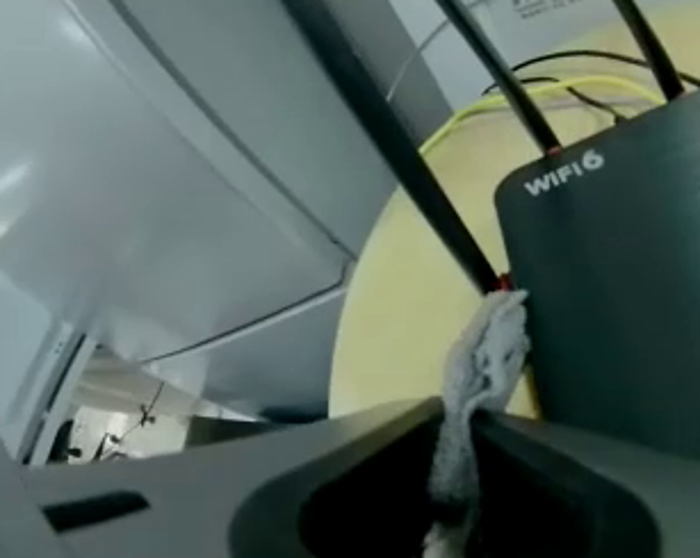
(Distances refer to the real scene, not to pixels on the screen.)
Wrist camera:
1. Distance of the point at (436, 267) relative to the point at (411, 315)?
around 0.036 metres
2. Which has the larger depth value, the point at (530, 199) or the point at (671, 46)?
the point at (671, 46)
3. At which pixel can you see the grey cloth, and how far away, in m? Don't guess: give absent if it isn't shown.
(479, 372), 0.105 metres
